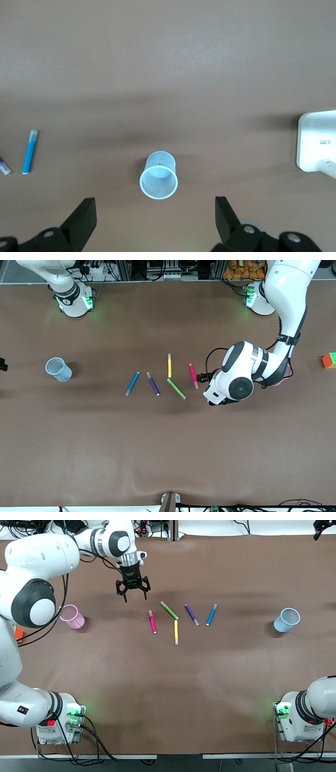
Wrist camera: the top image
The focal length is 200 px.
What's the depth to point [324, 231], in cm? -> Point [324, 231] lies at roughly 62.9 centimeters from the camera.
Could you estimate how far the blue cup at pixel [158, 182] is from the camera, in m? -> The camera is separated from the blue cup at pixel [158, 182] by 0.549 meters.
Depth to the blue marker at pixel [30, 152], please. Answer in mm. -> The blue marker at pixel [30, 152] appears at a camera distance of 545 millimeters.
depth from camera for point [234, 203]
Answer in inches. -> Measured from the camera, point [234, 203] is 23.7 inches away.
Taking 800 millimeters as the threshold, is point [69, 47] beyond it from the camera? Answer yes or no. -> no
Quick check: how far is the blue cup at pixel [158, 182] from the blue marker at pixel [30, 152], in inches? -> A straight line from the blue cup at pixel [158, 182] to the blue marker at pixel [30, 152] would be 14.0 inches long.
